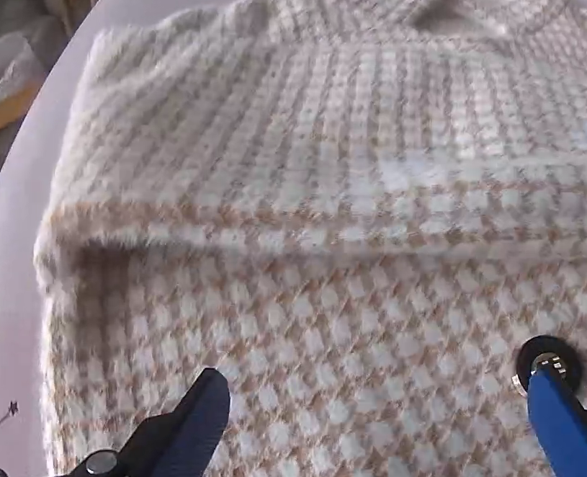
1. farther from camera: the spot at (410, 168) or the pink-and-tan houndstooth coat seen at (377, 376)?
spot at (410, 168)
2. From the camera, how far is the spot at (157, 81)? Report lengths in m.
0.211
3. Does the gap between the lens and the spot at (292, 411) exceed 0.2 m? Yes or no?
no
